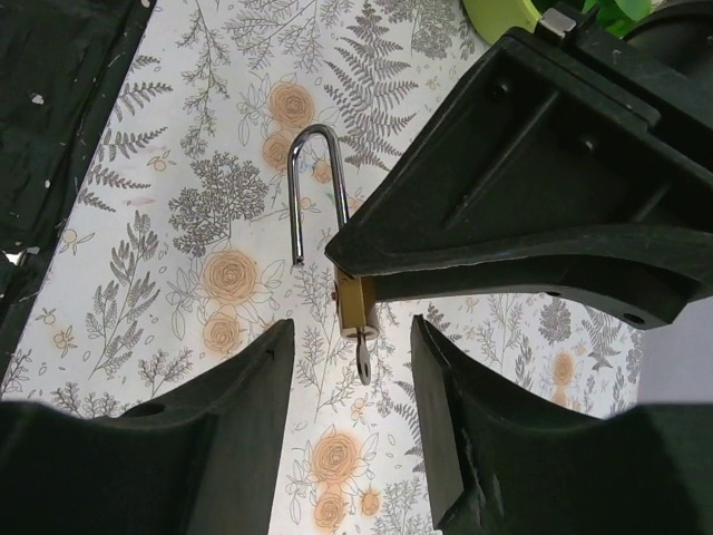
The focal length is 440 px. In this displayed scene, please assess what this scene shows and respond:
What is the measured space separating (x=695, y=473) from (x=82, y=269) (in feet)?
1.024

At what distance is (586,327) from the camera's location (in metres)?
0.552

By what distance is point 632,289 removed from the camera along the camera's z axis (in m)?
0.156

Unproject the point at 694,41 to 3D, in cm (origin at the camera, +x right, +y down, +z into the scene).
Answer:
(10.2, -7.0, 13.2)

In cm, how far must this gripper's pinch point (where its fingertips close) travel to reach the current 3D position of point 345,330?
1.2

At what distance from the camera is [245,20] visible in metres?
0.336

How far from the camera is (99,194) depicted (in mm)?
279

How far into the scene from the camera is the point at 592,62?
123 millimetres

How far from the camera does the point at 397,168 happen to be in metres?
0.134

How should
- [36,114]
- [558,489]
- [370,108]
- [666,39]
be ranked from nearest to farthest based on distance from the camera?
[558,489]
[666,39]
[36,114]
[370,108]

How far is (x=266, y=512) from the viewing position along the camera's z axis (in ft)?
0.350

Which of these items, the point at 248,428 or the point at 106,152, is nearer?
the point at 248,428

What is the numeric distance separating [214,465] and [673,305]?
0.529 feet

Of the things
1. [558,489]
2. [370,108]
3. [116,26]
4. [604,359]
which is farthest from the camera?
[604,359]

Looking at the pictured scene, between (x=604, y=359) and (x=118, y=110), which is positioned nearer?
(x=118, y=110)

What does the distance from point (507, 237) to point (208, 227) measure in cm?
24.3

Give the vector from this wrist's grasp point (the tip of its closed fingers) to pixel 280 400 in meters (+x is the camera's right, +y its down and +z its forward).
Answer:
(-0.020, 0.017, -0.027)

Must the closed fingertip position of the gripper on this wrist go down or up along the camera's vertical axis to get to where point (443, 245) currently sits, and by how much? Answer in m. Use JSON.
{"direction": "up", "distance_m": 0.027}

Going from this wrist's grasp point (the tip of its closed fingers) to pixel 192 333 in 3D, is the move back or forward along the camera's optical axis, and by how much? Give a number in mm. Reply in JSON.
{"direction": "forward", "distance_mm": 156}

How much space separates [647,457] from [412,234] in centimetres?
9.9

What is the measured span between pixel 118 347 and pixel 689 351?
2.263ft

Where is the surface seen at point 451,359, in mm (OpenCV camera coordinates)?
(23, 21, 105)

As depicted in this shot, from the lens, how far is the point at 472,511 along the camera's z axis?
7.4cm

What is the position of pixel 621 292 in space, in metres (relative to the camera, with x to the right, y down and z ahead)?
(0.095, 0.007, 0.156)

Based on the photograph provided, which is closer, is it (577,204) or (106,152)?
(577,204)

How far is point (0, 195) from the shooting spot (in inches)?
10.06

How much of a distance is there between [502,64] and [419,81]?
0.325 m
